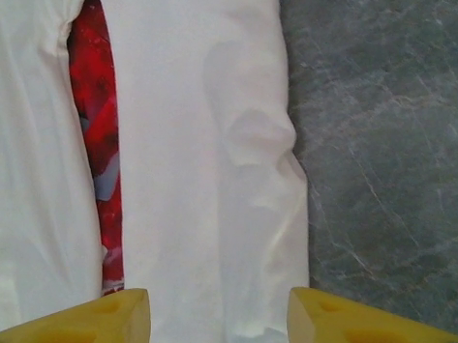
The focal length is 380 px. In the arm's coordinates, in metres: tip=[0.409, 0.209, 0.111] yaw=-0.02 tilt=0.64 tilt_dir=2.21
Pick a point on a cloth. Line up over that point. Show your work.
Cloth: at (214, 181)
Going straight down, the gripper lands at: (295, 248)
Gap right in the image ≈ -0.039 m
Gap up in the image ≈ 0.030 m
Image right, in the arm's axes = (cos(yaw), sin(yaw)) = (cos(-0.02), sin(-0.02)) = (1.000, -0.020)
Image up, in the arm's axes = (-sin(yaw), cos(yaw)) = (0.020, 1.000)
Move = gap right × image right + gap up × image up = -0.039 × (1.000, -0.020) + 0.030 × (0.020, 1.000) = (-0.038, 0.031) m
Target = tip + move = (0.409, 0.209) + (-0.038, 0.031) = (0.371, 0.240) m
Length of the move = √((-0.038)² + 0.031²) = 0.049 m
Already lined up (within 0.02 m)? 0.049 ≥ 0.02, so no
